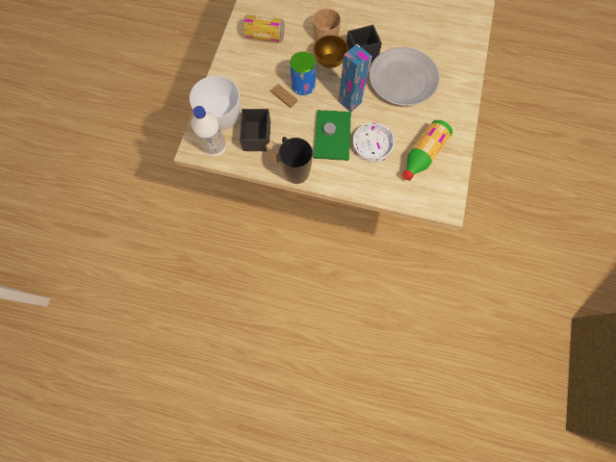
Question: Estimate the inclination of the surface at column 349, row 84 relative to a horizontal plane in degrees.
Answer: about 90°

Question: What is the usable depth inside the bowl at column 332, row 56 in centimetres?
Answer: about 4.6 cm

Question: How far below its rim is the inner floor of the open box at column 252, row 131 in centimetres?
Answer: about 6.0 cm

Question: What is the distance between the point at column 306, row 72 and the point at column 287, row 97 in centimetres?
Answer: about 11.1 cm

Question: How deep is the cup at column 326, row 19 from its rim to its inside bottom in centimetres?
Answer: about 6.8 cm

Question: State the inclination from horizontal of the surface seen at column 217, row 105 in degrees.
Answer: about 0°

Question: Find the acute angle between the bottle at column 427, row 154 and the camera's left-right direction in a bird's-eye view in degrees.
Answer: about 53°

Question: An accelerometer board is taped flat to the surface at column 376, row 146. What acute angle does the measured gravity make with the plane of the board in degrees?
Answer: about 90°

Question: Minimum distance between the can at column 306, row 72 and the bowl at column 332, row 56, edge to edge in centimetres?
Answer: about 3.4 cm

